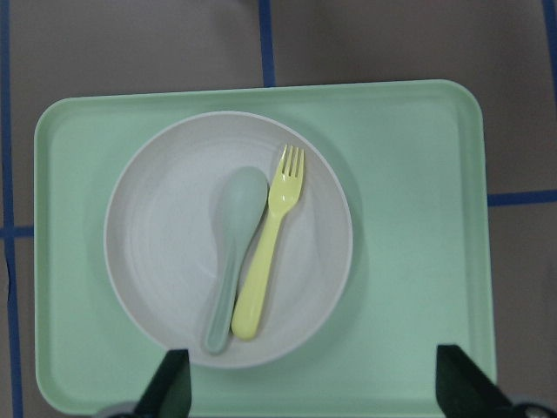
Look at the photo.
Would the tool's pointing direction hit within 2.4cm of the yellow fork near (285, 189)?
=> no
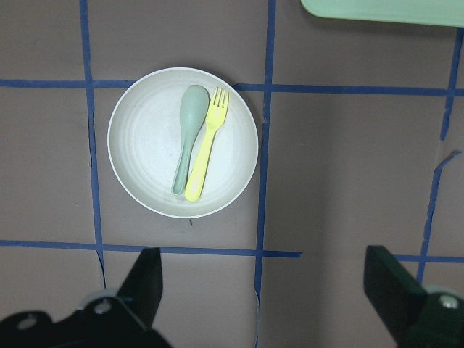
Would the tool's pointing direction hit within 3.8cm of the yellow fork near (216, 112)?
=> no
